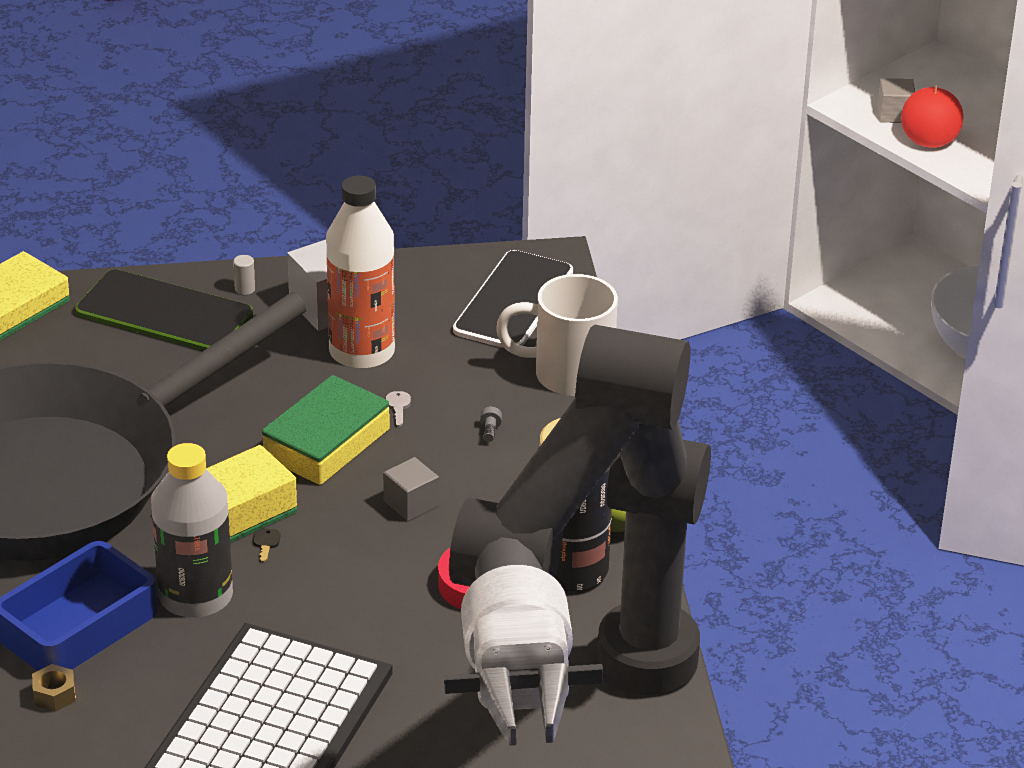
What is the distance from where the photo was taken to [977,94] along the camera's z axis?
3.60m

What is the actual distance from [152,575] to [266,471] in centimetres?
15.4

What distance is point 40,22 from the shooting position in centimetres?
432.6

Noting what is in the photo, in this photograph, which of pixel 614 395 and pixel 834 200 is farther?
pixel 834 200

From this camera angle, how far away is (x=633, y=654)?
2247mm

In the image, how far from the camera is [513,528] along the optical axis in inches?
78.14

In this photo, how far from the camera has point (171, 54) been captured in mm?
4258

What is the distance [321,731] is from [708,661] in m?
1.10

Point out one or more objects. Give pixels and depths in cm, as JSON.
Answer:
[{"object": "sponge", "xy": [326, 429], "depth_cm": 247.0}, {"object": "bottle", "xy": [191, 536], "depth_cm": 227.1}]

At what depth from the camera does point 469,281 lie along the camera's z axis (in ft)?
8.87

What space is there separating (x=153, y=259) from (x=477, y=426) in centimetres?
140.1

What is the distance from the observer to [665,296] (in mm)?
3652

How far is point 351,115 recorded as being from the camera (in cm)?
413.2

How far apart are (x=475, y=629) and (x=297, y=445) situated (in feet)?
1.94

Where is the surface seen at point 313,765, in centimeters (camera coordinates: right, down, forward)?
(-15.2, 29.1, 217.0)

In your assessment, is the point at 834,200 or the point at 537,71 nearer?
the point at 537,71

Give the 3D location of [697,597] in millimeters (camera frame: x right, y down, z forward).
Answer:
(217, 249, 3317)

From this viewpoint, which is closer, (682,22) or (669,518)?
(669,518)
